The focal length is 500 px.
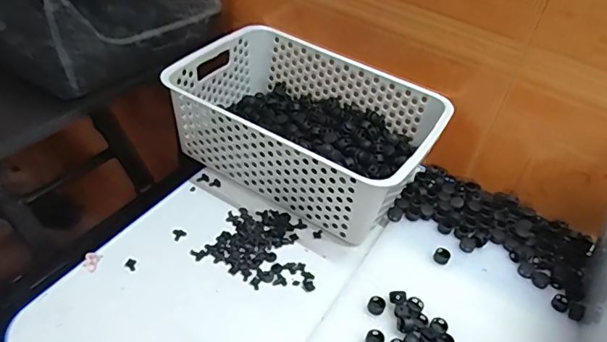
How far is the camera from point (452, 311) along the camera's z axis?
51.6 cm

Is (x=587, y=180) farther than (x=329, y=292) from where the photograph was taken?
Yes

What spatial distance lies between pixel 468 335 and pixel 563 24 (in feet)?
1.098

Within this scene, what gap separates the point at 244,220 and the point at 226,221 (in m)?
0.021

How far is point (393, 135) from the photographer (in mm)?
659

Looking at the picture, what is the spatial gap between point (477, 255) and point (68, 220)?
3.765 feet

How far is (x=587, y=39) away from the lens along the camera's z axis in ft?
1.708

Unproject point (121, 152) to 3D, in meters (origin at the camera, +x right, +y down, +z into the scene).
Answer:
(-0.261, -0.026, 0.716)

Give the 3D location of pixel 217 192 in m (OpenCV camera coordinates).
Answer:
(-0.106, 0.026, 0.617)

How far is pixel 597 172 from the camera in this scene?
1.897ft

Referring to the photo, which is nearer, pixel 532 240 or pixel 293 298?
pixel 293 298

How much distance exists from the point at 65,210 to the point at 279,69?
895mm

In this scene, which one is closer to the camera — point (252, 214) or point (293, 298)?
point (293, 298)

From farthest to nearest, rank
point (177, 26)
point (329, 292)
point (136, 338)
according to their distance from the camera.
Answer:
point (177, 26), point (329, 292), point (136, 338)

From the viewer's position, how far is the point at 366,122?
0.660 metres

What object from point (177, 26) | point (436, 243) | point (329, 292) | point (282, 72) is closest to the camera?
point (329, 292)

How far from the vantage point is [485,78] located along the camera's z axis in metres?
0.614

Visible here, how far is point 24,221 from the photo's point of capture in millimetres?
653

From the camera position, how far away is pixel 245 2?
71.1cm

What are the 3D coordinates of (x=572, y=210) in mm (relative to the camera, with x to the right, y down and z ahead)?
(327, 48, 609)

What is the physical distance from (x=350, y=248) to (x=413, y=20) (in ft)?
1.037

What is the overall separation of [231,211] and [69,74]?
22.8cm

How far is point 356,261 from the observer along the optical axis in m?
0.552
